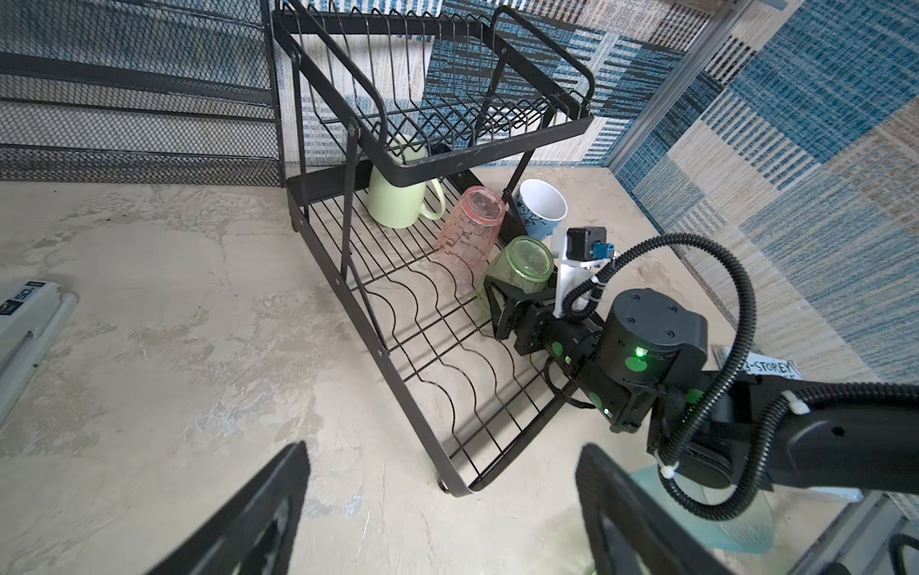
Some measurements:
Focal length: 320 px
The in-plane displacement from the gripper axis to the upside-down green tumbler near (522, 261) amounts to 97 millimeters right and 73 millimeters down.
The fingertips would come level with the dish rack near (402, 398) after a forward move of 187 millimeters.
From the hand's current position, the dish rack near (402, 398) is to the left.
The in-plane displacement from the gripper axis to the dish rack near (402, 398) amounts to 44 millimeters left and 169 millimeters down.
